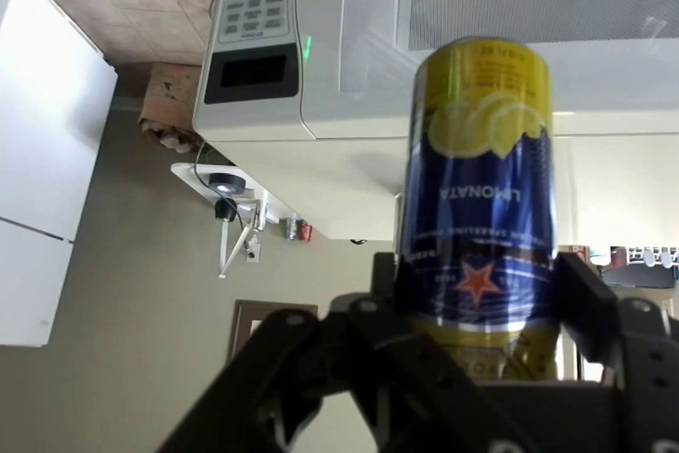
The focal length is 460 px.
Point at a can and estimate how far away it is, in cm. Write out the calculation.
Position in the image: (481, 177)
Opposite edges: (402, 208), (554, 208)
Size in the image = 554 - 402 = 152 px
True size ~ 5.0 cm
Depth = focal length * true size / size in the image = 460 * 5.0 / 152 = 15.1 cm
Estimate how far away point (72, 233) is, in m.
2.330
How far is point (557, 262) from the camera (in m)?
0.154
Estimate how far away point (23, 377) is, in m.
2.437
